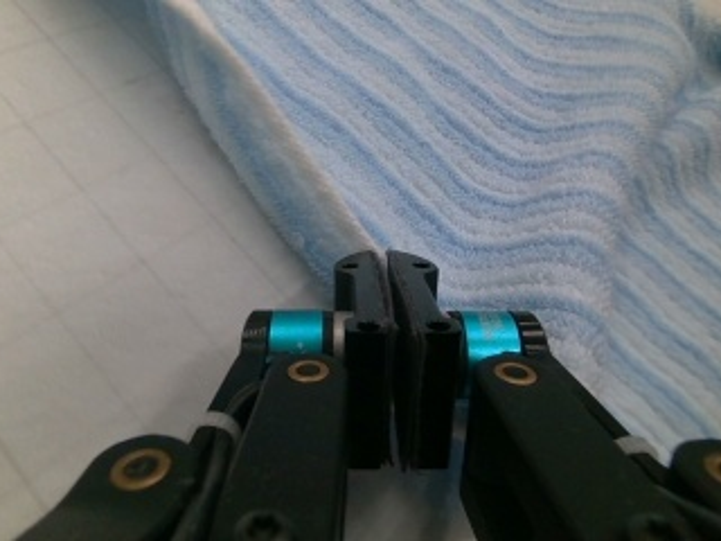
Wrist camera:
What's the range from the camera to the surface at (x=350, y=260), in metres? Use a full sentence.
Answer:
The surface at (x=350, y=260) appears at a camera distance of 0.097 m.
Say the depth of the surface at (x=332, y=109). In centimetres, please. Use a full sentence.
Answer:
The camera is separated from the surface at (x=332, y=109) by 14.7 cm.
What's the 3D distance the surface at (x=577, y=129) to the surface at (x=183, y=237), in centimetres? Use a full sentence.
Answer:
The segment joining the surface at (x=577, y=129) and the surface at (x=183, y=237) has a length of 14.0 cm.
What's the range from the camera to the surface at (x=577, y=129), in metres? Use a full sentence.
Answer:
Along the camera's viewing axis, the surface at (x=577, y=129) is 0.176 m out.
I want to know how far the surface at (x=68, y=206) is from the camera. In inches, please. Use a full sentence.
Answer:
The camera is separated from the surface at (x=68, y=206) by 4.2 in.
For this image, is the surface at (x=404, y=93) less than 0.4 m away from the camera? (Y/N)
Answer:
Y
